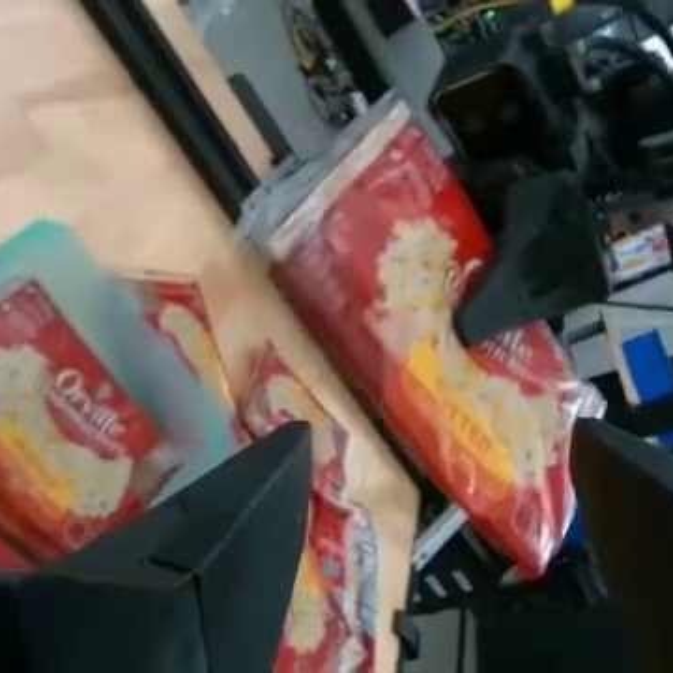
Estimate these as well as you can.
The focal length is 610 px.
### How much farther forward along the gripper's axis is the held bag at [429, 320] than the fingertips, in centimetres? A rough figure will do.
That'd be 9 cm.

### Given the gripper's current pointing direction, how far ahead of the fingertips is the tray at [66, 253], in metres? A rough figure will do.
That'd be 0.26 m.

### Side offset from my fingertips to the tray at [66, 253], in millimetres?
Probably 206 mm left.

